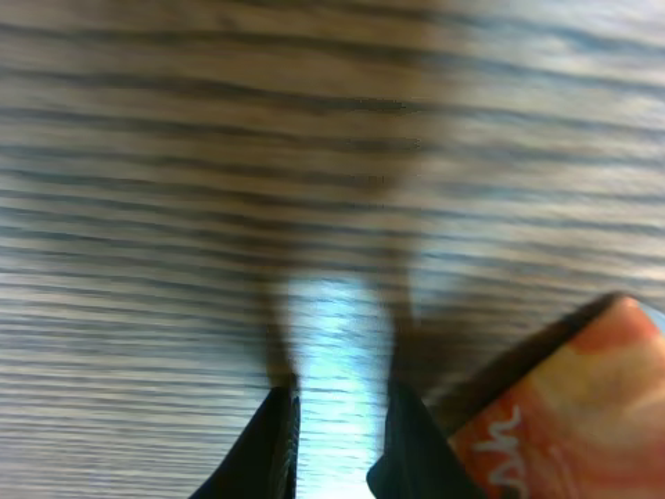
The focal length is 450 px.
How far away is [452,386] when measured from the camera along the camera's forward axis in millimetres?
94

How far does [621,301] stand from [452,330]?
3.0 cm

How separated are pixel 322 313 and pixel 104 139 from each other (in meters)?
0.046

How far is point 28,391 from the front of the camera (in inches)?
3.89

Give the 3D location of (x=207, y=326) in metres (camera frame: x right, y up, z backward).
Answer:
(-0.024, -0.015, -0.087)

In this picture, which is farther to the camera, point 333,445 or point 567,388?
point 333,445

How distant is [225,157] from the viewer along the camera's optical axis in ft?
0.224

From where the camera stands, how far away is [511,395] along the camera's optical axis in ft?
0.292

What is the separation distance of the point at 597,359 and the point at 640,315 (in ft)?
0.035

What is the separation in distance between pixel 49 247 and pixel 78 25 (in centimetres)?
3.8

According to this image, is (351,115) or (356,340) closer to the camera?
(351,115)

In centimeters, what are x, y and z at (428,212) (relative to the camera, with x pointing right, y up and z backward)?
(1.5, 0.6, -7.2)

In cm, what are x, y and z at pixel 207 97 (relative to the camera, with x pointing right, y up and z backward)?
(-1.8, 2.1, -6.4)

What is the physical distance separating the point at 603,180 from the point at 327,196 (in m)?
0.042

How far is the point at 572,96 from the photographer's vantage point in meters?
0.062

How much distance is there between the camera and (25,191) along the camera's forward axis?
7.3cm

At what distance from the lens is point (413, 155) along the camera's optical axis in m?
0.067

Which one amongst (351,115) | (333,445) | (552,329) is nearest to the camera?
(351,115)

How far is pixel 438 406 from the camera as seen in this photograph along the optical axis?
9.8cm

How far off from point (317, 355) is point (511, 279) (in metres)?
0.040

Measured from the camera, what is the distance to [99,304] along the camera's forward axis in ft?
0.279

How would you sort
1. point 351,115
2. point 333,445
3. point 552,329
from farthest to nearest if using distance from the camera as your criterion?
point 333,445 > point 552,329 > point 351,115
